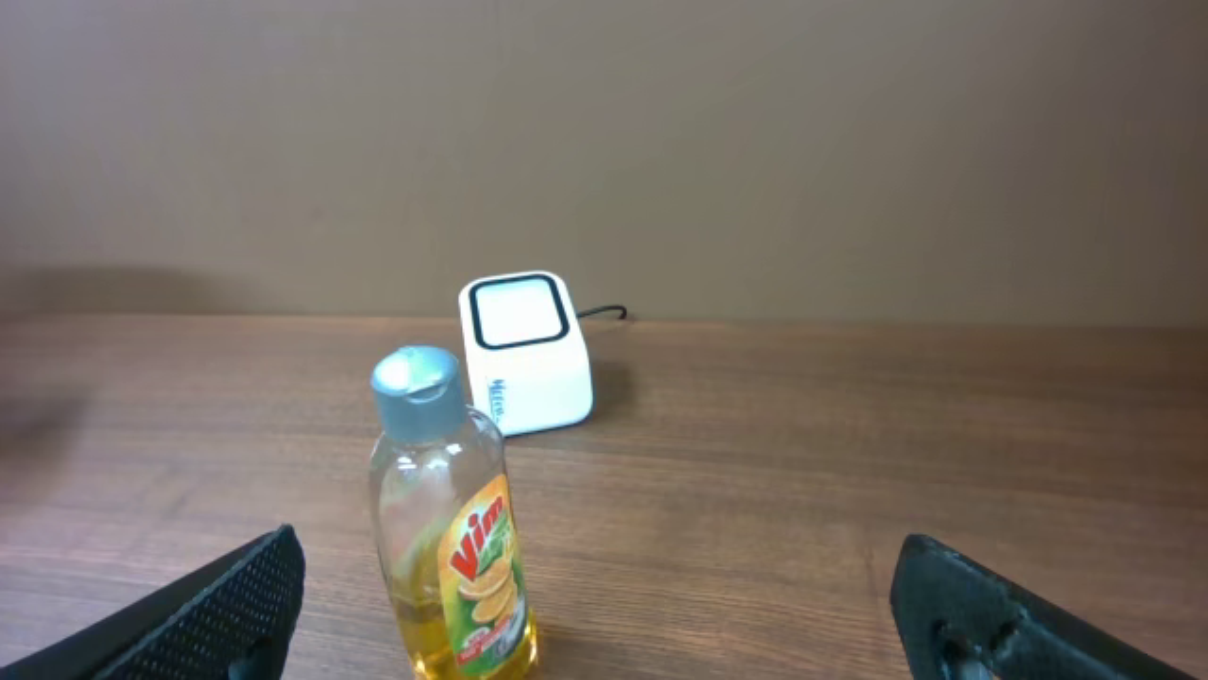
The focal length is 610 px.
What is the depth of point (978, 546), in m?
0.335
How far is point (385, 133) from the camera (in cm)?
60.8
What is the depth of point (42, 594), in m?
0.350
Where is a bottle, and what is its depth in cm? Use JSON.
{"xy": [438, 473], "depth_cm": 22.9}
